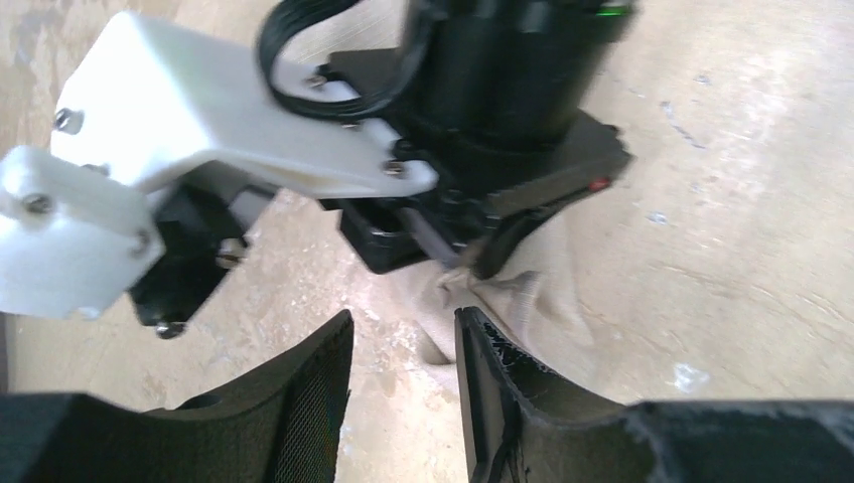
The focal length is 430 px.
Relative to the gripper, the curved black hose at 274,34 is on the left.
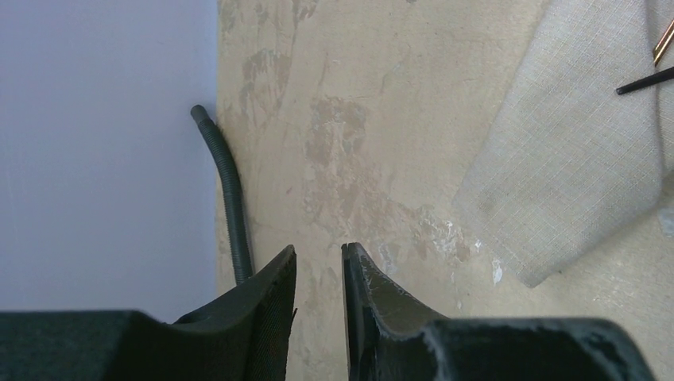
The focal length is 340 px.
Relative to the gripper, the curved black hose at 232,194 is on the left.
